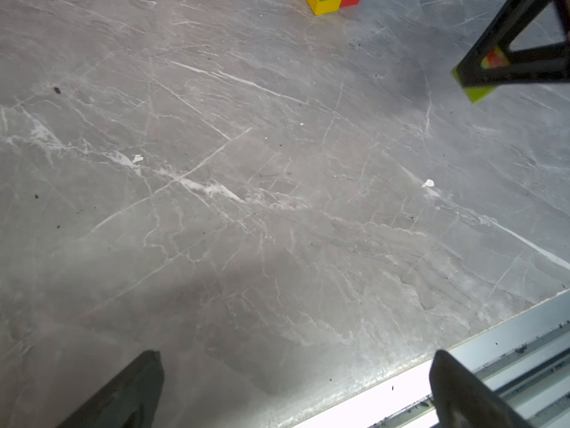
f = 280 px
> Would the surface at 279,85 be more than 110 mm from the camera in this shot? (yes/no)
Yes.
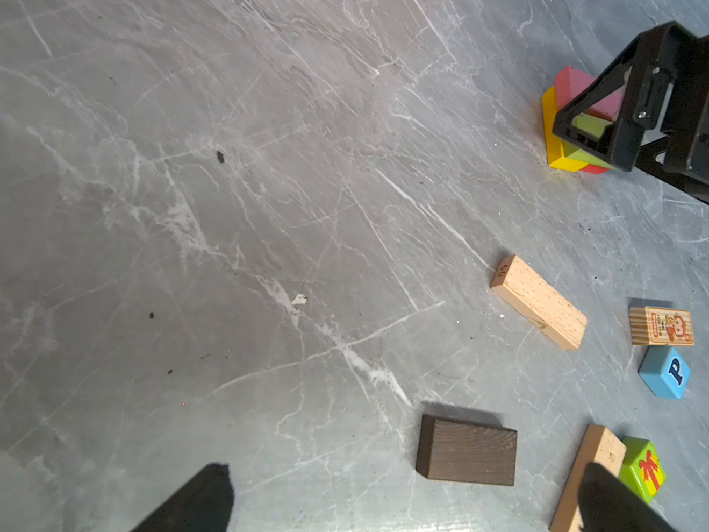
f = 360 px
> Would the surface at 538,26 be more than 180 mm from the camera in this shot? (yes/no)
Yes.
